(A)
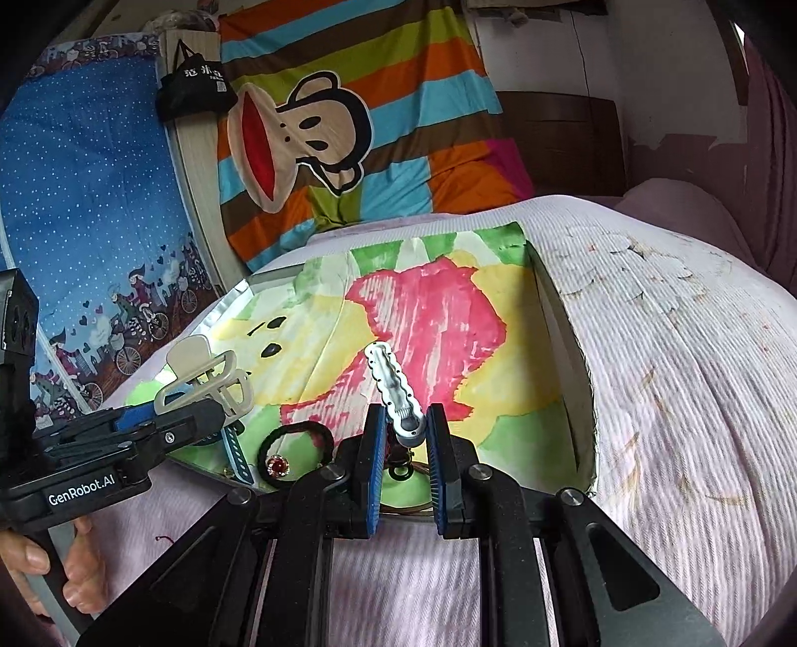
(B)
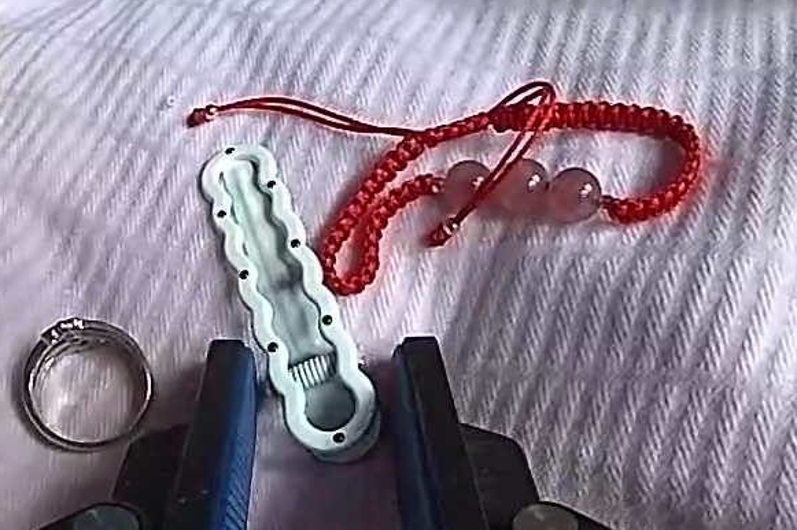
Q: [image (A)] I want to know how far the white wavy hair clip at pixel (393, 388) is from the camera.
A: 12 centimetres
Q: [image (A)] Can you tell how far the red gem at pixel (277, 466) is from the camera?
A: 17 centimetres
